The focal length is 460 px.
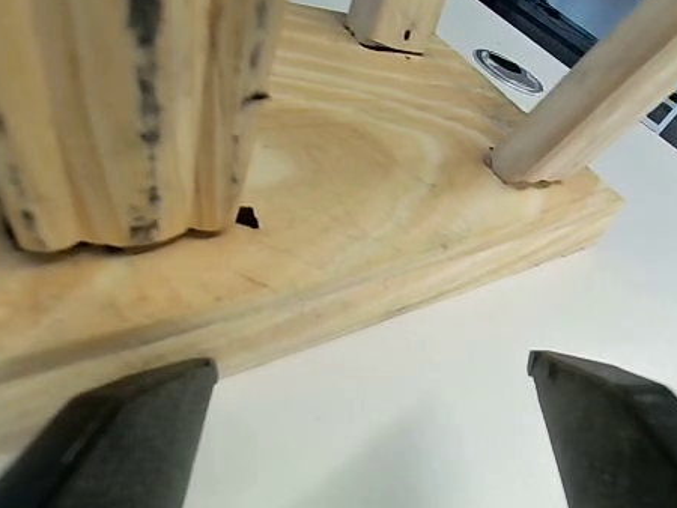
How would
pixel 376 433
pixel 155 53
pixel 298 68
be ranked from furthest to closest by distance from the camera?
pixel 298 68
pixel 376 433
pixel 155 53

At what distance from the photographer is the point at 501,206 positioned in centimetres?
16.6

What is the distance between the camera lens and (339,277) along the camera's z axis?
0.387 feet

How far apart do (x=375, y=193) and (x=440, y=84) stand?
0.344 ft

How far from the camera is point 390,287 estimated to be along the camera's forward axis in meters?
0.13

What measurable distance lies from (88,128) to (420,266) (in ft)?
0.28

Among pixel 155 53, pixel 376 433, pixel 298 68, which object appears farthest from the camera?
pixel 298 68

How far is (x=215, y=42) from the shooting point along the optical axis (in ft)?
0.28

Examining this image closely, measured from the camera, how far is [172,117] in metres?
0.09

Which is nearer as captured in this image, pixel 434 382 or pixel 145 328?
pixel 145 328

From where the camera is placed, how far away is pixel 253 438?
0.10m

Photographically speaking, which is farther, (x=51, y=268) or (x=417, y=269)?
(x=417, y=269)

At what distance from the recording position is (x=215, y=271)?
0.11 meters

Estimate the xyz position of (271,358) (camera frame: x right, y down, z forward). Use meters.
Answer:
(-0.017, 0.027, 0.118)

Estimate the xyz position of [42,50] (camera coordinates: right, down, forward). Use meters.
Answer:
(-0.042, -0.029, 0.075)

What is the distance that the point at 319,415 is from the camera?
112 mm

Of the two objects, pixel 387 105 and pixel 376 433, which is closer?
pixel 376 433

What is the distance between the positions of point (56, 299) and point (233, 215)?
39mm

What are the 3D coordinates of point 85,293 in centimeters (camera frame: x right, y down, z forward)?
(-4.8, 0.8, 9.3)

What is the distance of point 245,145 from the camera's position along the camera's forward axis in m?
0.10

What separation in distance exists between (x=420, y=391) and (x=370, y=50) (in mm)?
171

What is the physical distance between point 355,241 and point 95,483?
0.09 m

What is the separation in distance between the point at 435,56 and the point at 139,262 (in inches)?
7.99
